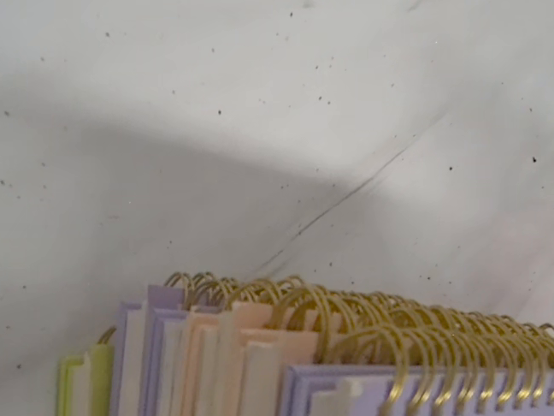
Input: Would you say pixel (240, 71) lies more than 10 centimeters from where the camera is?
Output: Yes.
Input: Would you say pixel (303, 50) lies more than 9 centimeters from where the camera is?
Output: Yes.
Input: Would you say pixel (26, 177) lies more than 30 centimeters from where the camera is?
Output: No.
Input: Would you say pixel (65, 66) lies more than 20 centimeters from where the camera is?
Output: No.
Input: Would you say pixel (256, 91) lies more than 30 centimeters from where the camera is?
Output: No.
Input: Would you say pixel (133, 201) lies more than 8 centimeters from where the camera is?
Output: Yes.
